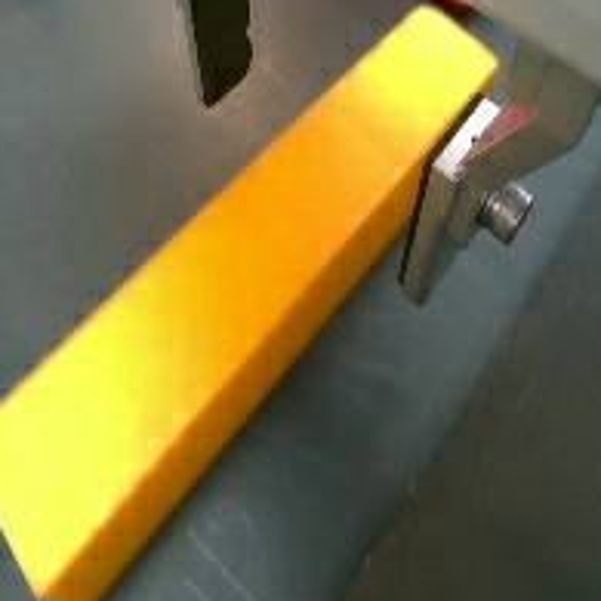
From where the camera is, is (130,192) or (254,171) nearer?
(254,171)

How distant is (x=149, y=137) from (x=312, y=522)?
13.7 cm

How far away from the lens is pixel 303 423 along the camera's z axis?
164 mm

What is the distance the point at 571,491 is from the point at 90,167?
0.618 feet

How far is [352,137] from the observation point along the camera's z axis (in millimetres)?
164

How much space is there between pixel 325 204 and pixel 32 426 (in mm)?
95

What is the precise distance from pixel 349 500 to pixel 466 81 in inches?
4.77

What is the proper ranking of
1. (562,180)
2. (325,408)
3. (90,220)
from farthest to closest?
(562,180), (90,220), (325,408)

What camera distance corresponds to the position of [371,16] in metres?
0.25

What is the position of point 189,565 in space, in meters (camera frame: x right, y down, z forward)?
(-0.033, 0.059, 0.145)

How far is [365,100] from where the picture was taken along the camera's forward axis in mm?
172

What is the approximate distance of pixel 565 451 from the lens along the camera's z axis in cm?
12.9

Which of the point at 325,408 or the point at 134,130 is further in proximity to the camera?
the point at 134,130

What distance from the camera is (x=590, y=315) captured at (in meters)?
0.15

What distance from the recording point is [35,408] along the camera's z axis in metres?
0.12

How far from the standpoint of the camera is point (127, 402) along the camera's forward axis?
0.12m

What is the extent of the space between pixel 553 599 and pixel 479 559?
18mm

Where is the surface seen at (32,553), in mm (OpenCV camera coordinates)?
(-62, 44, 110)

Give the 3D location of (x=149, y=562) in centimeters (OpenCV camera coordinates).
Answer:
(-4.5, 5.8, 14.5)

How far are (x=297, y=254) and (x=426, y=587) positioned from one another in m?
0.08

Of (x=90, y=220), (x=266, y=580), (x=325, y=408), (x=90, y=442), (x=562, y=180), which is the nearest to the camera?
(x=90, y=442)

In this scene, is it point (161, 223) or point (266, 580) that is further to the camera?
point (161, 223)

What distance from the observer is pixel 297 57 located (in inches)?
9.07
